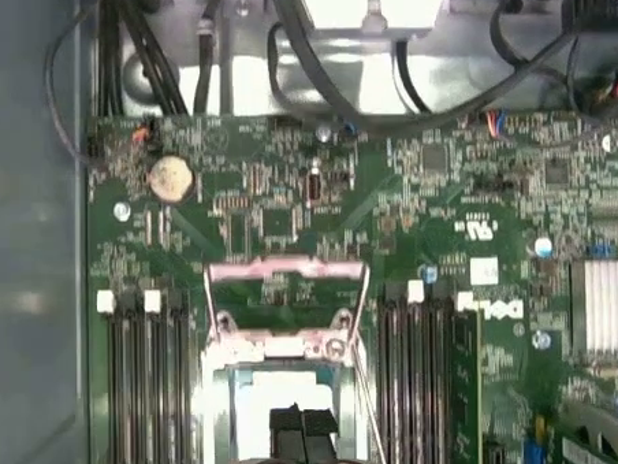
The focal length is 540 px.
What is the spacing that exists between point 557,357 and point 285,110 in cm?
17.5

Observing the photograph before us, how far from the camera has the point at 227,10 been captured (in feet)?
0.87

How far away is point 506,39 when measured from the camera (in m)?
0.28

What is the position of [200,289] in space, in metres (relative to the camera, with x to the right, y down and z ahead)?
(-0.051, 0.027, 0.251)

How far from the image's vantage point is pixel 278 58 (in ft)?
0.88

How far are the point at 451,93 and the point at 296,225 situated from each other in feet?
0.34

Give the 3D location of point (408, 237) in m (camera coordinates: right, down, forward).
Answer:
(0.046, 0.002, 0.259)

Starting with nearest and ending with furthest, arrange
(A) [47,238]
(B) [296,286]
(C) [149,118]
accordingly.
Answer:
(A) [47,238] → (C) [149,118] → (B) [296,286]

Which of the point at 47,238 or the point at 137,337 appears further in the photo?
the point at 137,337

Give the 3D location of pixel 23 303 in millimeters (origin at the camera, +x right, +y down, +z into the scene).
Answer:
(-102, 26, 187)

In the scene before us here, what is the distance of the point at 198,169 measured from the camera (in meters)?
0.25

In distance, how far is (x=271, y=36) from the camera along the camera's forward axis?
0.816 feet

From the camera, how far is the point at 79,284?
240 millimetres

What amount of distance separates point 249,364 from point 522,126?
0.562 ft

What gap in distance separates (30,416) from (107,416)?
0.191ft

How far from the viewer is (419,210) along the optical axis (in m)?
0.26

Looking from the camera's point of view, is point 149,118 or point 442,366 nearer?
point 149,118

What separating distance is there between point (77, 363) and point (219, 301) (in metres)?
0.07

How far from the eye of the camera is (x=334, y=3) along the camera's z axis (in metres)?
0.17

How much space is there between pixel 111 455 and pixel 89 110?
0.16 metres

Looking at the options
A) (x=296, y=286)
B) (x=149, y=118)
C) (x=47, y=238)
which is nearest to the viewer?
(x=47, y=238)

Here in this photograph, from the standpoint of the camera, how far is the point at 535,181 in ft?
0.87

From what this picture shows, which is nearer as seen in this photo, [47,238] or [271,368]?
[47,238]
